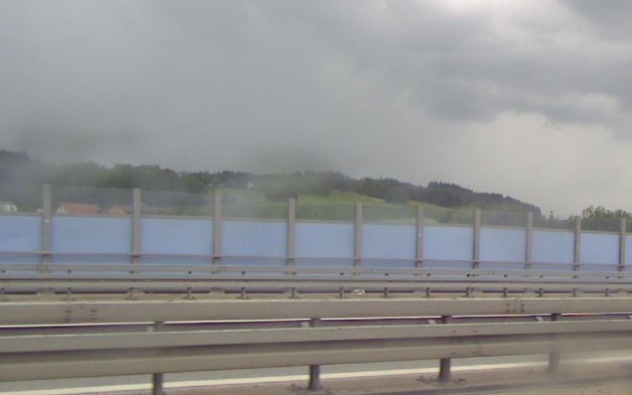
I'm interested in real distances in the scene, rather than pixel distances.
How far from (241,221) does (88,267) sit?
4.34 meters

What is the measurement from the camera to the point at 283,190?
22691 mm

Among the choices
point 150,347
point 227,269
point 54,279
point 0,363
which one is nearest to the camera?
point 0,363

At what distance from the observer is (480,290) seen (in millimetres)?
23263

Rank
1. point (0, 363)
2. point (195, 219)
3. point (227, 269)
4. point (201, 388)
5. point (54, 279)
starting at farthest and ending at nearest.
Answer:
point (195, 219), point (227, 269), point (54, 279), point (201, 388), point (0, 363)

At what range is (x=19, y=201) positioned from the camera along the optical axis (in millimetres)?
20634

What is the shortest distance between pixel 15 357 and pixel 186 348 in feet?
3.86

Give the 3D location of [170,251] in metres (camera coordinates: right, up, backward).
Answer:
(-3.63, -1.38, -21.71)

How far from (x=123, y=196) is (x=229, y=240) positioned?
2.83 m

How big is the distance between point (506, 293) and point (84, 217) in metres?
11.5

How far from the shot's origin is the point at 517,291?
23.1 m

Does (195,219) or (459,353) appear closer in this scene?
(459,353)

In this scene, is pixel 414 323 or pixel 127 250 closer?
pixel 414 323

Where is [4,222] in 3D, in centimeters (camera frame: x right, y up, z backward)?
(-710, -61, -2048)

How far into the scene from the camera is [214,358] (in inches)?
259

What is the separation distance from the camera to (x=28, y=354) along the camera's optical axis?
20.3 ft

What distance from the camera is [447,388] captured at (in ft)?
10.7

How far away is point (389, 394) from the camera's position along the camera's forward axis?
3.54 meters

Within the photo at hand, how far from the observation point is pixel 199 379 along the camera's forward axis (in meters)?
7.61

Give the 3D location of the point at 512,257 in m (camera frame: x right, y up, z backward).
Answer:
(6.40, -1.84, -25.32)

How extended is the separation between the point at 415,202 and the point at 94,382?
16.9 meters

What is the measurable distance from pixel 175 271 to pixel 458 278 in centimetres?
788

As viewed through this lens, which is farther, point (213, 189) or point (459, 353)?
point (213, 189)
